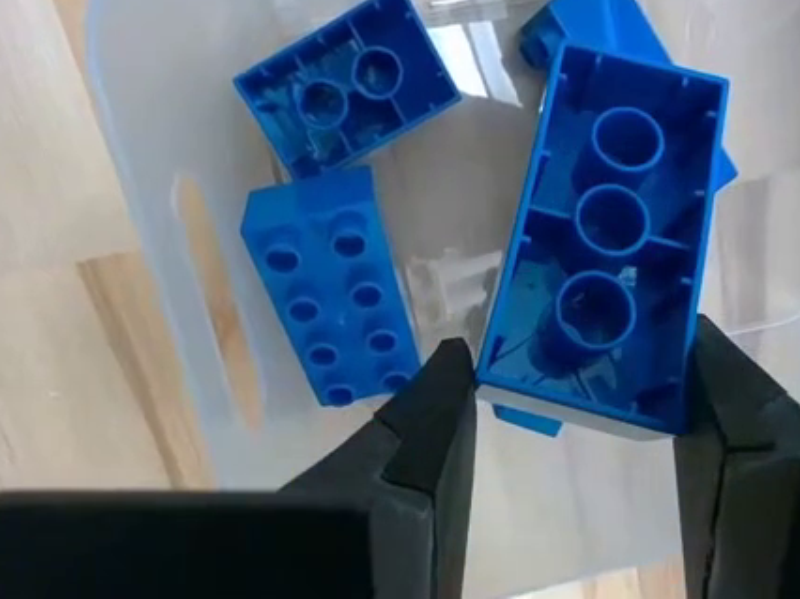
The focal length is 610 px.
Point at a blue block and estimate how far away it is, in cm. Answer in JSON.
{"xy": [346, 91], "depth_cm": 15.2}
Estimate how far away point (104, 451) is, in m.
0.194
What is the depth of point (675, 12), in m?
0.183
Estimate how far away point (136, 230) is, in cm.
18.0
